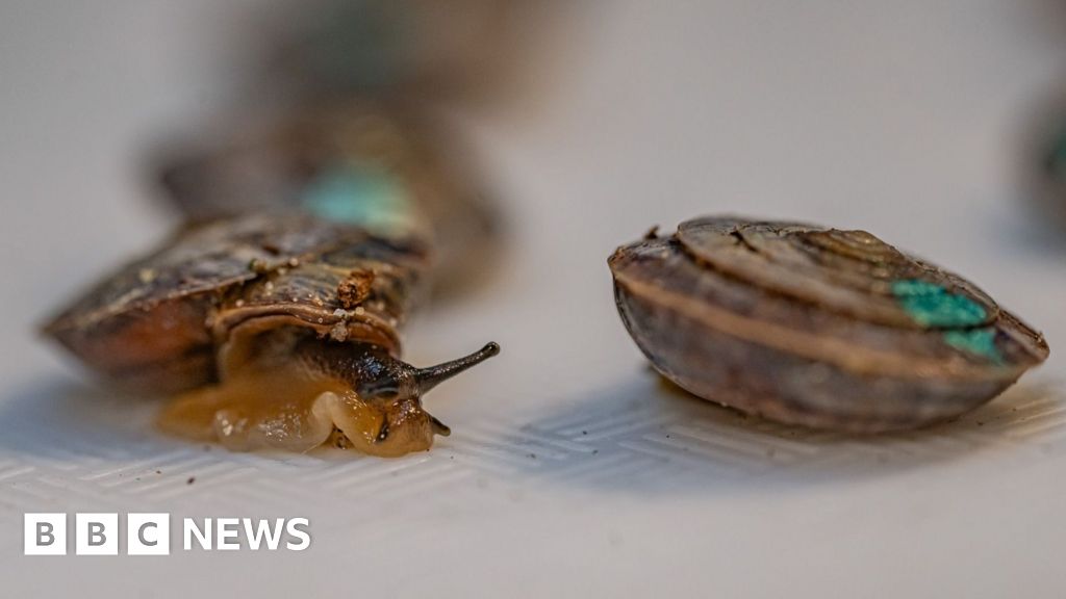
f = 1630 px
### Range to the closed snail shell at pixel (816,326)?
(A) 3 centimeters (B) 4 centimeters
(B)

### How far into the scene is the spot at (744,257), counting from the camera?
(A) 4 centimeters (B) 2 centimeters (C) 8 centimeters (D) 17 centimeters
(A)

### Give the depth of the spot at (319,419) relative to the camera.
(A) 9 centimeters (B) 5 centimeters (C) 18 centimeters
(B)

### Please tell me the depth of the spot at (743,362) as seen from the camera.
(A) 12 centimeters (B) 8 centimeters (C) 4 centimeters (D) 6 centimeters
(C)

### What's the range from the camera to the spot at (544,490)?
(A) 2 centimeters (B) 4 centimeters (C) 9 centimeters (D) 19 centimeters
(B)

